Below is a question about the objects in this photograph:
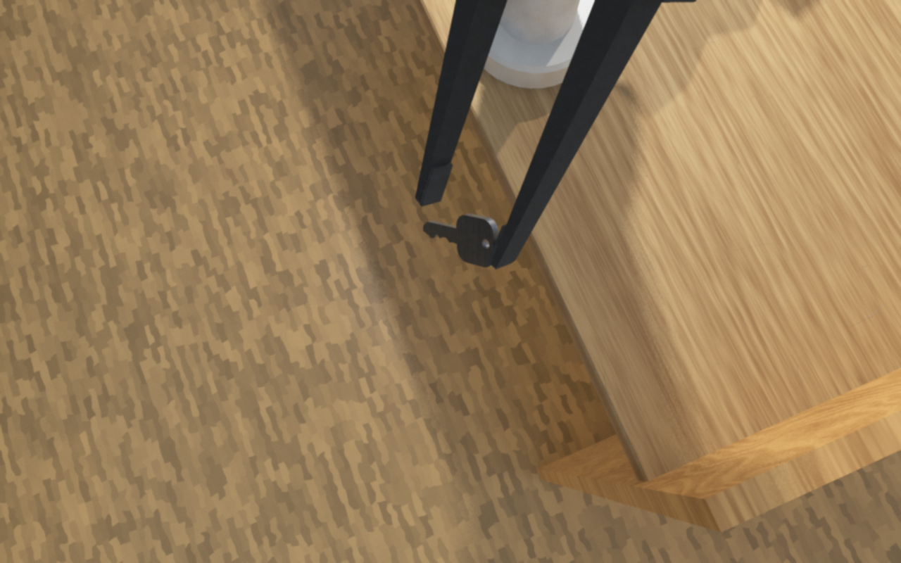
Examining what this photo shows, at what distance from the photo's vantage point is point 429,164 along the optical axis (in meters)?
0.300

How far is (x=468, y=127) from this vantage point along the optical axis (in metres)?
1.414

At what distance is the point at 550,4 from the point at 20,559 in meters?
1.269

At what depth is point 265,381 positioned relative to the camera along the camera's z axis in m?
1.295

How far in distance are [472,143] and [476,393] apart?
0.494 meters

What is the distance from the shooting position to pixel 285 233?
1.362 m

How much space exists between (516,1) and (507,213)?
0.796 metres

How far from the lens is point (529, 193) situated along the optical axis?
26.6 centimetres

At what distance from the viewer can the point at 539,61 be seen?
0.626 metres

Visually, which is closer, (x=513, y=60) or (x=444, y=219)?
(x=513, y=60)

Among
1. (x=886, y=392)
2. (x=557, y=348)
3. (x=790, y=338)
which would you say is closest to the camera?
(x=886, y=392)

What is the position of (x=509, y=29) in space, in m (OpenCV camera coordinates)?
(0.053, -0.224, 0.624)

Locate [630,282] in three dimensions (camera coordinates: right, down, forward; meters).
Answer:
(0.157, 0.001, 0.614)

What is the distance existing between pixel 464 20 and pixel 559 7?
0.353 m

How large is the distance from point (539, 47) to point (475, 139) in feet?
2.565

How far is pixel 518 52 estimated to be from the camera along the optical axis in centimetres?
62.9

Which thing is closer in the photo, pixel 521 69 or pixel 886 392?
pixel 886 392

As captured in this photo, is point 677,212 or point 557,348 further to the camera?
point 557,348

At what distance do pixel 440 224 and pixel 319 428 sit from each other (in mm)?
1030

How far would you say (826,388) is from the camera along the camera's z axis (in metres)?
0.591

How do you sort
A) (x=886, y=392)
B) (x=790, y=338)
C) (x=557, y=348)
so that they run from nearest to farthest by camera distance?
(x=886, y=392), (x=790, y=338), (x=557, y=348)

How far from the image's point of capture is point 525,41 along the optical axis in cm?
62.9

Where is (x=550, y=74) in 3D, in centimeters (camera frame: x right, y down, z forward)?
(9.0, -18.6, 63.2)
